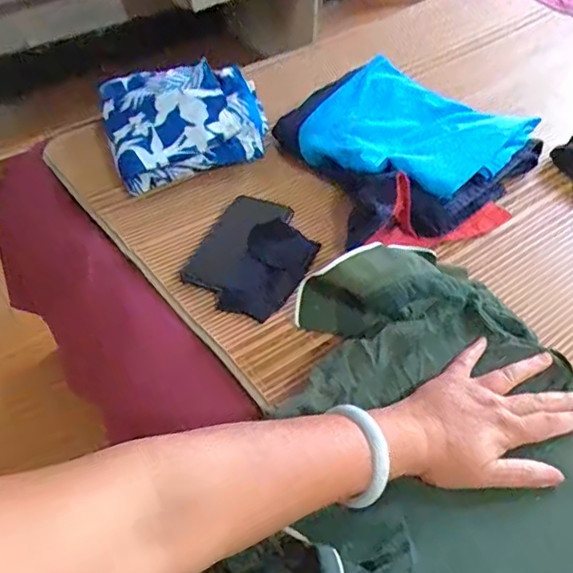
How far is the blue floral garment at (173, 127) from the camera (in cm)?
78.3
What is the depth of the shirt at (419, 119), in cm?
74.6
